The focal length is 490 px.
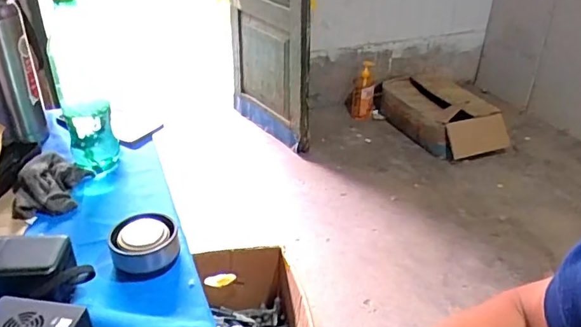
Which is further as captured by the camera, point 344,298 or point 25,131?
point 344,298

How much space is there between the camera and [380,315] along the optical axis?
124.6cm

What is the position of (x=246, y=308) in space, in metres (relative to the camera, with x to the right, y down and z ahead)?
(-0.108, 0.360, 1.218)

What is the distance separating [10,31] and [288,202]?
1.088m

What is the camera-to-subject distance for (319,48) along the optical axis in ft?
6.696

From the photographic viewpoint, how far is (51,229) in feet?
1.803

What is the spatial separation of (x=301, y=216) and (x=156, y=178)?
0.972 metres

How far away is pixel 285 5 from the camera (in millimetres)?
1667

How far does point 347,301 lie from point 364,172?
2.001 feet

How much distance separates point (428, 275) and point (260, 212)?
0.601 m

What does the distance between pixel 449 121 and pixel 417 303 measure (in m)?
0.779

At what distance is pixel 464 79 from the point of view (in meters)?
2.452

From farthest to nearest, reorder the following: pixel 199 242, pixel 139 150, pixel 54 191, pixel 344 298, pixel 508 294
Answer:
pixel 199 242 → pixel 344 298 → pixel 139 150 → pixel 54 191 → pixel 508 294

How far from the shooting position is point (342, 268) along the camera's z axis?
136.8cm

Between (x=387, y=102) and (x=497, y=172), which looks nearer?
(x=497, y=172)

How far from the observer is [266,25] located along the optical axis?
1.836 m

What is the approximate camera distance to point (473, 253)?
142.0cm

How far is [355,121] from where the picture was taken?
2.076 metres

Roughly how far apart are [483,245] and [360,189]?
422mm

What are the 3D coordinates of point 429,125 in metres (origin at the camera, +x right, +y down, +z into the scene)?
(0.510, -0.139, 1.802)

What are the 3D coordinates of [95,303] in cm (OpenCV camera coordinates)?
(-18.0, 12.9, 45.1)

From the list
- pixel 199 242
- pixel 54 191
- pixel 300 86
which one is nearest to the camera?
pixel 54 191

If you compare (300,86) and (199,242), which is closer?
(300,86)
